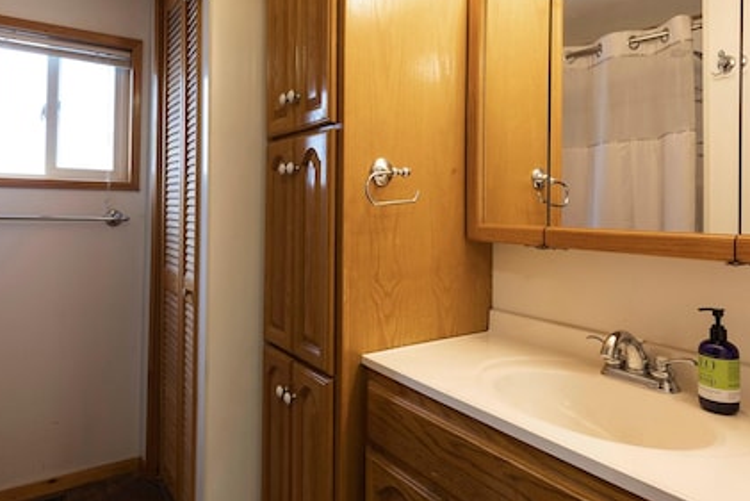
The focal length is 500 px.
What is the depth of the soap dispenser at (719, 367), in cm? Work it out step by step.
Opposite edges: (719, 307), (718, 414)
Actual size ≈ 20.0 cm
Apparent size = √((719 - 718)² + (414 - 307)²) = 107 px
Distance from the camera = focal length × actual size / apparent size = 500 × 20.0 / 107 = 93.5 cm
